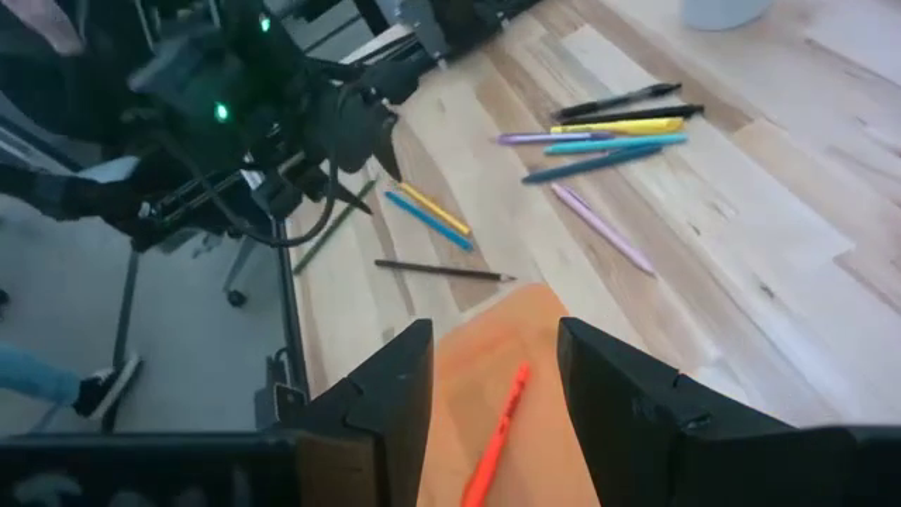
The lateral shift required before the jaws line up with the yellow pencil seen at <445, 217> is 0.019 m to the left.
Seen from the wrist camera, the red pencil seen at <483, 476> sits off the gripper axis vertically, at 0.237 m down.
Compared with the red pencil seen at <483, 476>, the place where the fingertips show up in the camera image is higher.
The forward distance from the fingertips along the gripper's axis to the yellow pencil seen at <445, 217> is 0.415 m.
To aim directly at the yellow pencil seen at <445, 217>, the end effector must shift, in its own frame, down.
